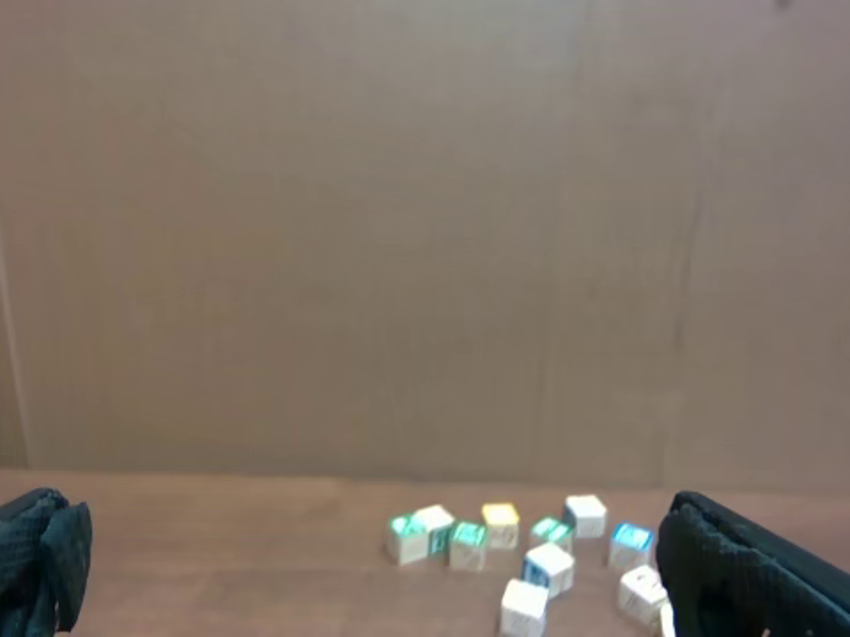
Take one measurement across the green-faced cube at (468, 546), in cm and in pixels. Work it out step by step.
True size ≈ 3.9 cm
Edges: (465, 568), (471, 525)
Size in the image = sqrt((471 - 465)^2 + (568 - 525)^2) = 43 px
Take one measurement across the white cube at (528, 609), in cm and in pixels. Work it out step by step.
True size ≈ 3.3 cm
Edges: (501, 606), (545, 611)
Size in the image = sqrt((545 - 501)^2 + (611 - 606)^2) = 44 px
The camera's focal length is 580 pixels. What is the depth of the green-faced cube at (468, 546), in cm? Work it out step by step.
Depth = focal length * true size / size in the image = 580 * 3.9 / 43 = 52.6 cm
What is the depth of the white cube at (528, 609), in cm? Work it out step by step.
Depth = focal length * true size / size in the image = 580 * 3.3 / 44 = 43.5 cm
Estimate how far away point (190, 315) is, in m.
0.672
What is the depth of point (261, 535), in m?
0.581
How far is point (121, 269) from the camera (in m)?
0.671
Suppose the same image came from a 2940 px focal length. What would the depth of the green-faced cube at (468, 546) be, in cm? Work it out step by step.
Depth = focal length * true size / size in the image = 2940 * 3.9 / 43 = 266.7 cm
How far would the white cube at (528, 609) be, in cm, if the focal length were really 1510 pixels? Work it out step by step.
Depth = focal length * true size / size in the image = 1510 * 3.3 / 44 = 113.2 cm
